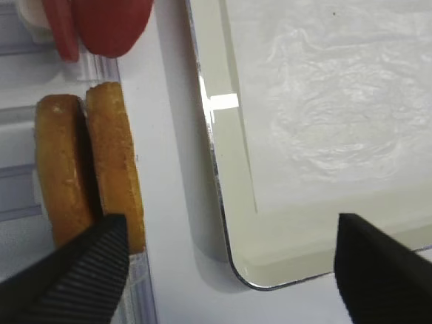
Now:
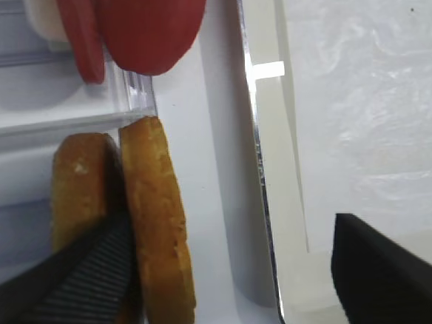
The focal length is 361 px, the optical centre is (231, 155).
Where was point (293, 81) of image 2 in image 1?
[237, 70]
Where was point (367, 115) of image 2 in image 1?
[301, 97]
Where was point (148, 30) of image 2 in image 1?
[111, 19]
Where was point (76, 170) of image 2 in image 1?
[54, 110]
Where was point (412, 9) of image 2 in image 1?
[334, 13]
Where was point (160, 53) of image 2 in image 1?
[120, 37]
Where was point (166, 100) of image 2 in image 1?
[132, 85]
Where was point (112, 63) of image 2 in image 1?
[86, 52]
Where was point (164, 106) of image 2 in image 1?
[129, 89]
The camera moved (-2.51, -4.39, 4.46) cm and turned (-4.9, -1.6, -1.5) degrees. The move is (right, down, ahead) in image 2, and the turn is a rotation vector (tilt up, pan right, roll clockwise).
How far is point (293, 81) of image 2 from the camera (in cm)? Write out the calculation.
Same point in image 1: (237, 70)
Lens distortion: small
Without the rotation = (237, 70) rotated by (4.9, 1.6, 1.5) degrees = (250, 37)
Disparity in y = 37 − 81 = -44 px
Pixels from centre = 37 − 155 = -118 px
Depth = (focal length × move down − pixels from centre × move ahead) ÷ disparity = (361 × (-4.39) − (-118) × 4.46) ÷ (-44) = (-1584.79 − (-526.28)) ÷ (-44) = -1058.51 ÷ (-44) = 24.1 cm
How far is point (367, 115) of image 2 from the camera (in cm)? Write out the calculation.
Same point in image 1: (301, 97)
Lens distortion: small
Without the rotation = (301, 97) rotated by (4.9, 1.6, 1.5) degrees = (315, 66)
Disparity in x = 315 − 367 = -52 px
Pixels from centre = 315 − 231 = 84 px
Depth = (focal length × move right − pixels from centre × move ahead) ÷ disparity = (361 × (-2.51) − 84 × 4.46) ÷ (-52) = (-906.11 − 374.64) ÷ (-52) = -1280.75 ÷ (-52) = 24.6 cm
